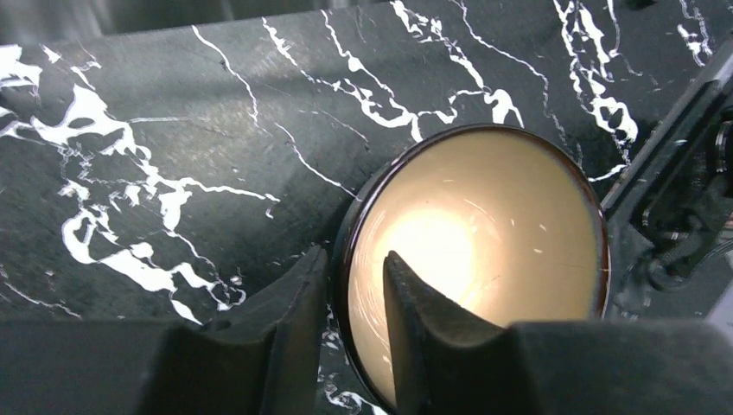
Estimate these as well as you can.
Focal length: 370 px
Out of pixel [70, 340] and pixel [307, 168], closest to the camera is pixel [70, 340].
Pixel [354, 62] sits 7.5 inches from the camera.
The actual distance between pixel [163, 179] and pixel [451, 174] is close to 5.1 inches.
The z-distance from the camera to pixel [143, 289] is 6.6 inches.
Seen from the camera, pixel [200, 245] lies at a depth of 6.8 inches.
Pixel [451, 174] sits 6.6 inches from the camera.
